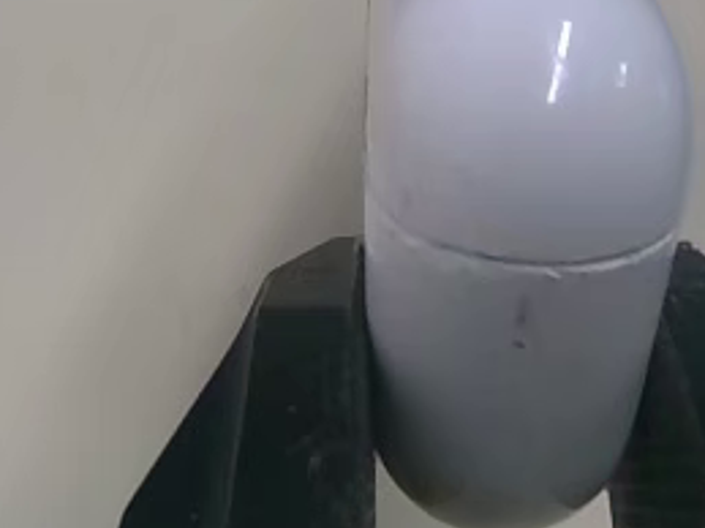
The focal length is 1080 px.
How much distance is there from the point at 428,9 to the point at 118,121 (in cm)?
23.2

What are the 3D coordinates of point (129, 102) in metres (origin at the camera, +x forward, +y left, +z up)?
(0.296, 0.061, 0.045)

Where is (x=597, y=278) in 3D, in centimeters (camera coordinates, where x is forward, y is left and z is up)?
(6.5, -1.5, -0.1)

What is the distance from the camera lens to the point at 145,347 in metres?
0.224

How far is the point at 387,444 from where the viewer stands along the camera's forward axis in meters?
0.077

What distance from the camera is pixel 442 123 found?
2.52 inches

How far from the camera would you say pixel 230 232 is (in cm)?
25.4

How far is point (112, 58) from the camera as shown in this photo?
0.315 metres

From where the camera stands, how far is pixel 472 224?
0.064 m

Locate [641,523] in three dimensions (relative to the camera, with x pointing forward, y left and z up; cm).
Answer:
(7.4, -2.0, -1.8)

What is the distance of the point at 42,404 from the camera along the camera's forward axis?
210mm

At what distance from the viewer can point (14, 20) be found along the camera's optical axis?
33.0cm

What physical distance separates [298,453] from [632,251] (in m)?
0.024

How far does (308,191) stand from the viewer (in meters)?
0.268
